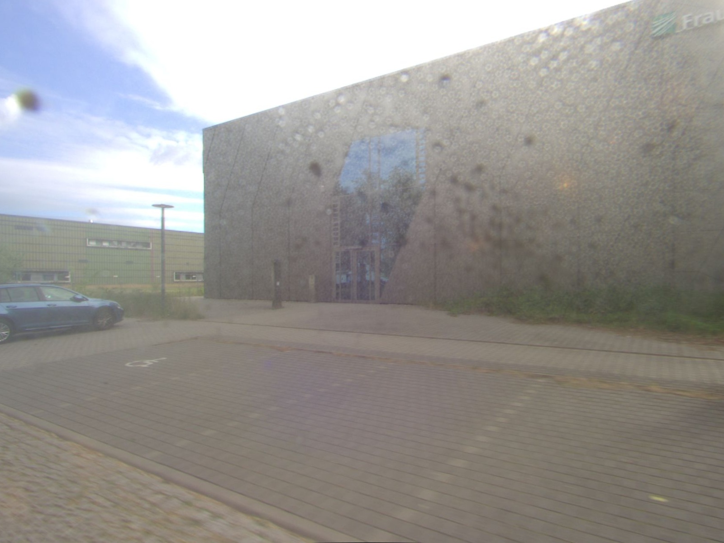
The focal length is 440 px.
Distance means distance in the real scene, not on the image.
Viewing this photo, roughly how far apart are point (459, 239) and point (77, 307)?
43.9 feet

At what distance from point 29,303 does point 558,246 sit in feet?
54.0

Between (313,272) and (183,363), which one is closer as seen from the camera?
(183,363)

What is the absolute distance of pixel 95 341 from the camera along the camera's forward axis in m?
10.9

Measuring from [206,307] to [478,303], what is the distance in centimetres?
1244

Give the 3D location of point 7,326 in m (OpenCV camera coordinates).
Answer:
(-9.12, 1.36, 11.47)

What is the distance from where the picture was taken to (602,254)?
49.6ft

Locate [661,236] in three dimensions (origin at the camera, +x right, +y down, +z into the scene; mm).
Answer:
(9608, -1080, 14175)

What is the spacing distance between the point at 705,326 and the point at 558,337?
122 inches

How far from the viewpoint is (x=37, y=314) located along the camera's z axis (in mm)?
12003

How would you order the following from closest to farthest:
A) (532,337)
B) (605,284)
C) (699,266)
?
(532,337)
(699,266)
(605,284)

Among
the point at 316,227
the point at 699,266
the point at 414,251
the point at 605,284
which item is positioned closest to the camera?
the point at 699,266

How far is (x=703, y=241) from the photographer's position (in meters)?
13.6

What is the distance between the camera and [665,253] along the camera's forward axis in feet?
46.2

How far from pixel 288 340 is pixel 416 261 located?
9.65 meters

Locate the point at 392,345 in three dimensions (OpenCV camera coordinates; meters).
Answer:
(0.66, 1.54, 9.60)

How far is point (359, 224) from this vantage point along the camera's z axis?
51019mm

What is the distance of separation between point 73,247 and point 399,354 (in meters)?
77.0

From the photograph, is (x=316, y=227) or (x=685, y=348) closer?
(x=685, y=348)

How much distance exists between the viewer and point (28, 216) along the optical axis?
65.3 meters

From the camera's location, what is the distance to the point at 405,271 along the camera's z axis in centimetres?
1933

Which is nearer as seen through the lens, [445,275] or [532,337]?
[532,337]

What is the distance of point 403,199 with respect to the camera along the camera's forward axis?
1735 inches
